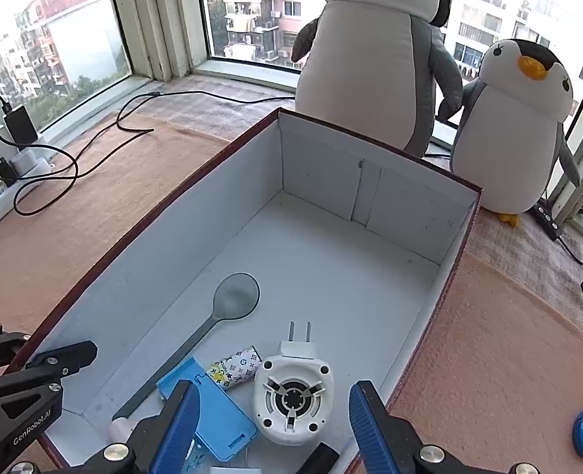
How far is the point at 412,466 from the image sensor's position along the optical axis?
0.210 ft

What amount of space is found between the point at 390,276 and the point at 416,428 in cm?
13.8

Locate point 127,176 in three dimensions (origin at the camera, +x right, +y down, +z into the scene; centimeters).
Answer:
(-21.5, -8.9, 40.8)

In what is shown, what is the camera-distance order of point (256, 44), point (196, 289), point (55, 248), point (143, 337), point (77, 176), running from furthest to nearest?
point (256, 44)
point (77, 176)
point (55, 248)
point (196, 289)
point (143, 337)

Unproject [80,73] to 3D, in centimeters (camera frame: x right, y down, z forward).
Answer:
(-38.8, -33.8, 49.9)

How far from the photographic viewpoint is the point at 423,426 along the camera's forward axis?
8.43 inches

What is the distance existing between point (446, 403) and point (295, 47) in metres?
0.447

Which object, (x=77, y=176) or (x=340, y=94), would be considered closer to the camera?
(x=340, y=94)

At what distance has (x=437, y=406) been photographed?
22.4 cm

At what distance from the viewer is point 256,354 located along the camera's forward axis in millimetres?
244

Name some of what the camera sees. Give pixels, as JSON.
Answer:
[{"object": "box", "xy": [430, 299]}]

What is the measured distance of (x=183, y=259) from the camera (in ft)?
0.879

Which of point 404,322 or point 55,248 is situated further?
point 55,248

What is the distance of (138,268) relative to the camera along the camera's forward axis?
0.223 m

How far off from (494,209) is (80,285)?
42.2cm

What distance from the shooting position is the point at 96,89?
0.547 m

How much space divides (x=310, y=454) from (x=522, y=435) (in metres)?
0.190

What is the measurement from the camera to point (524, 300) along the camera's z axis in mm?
288
